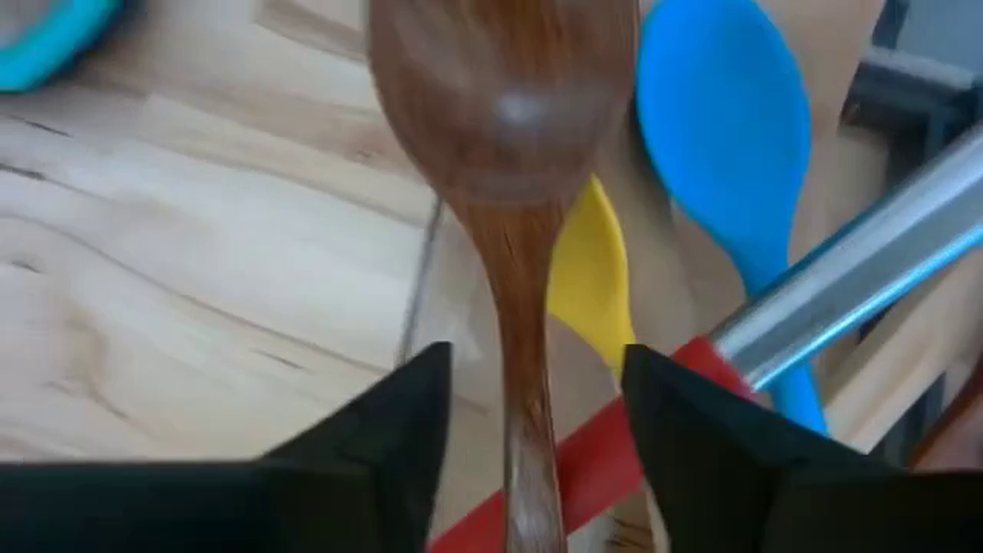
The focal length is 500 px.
Q: Is it false or true that the red handle located at (592, 446) lies on the side of the steel handle located at (860, 277) opposite the right?
A: true
Q: If the blue spoon located at (722, 125) were pushed to the right in the image, would it end up nearer the photo's centre?
A: no
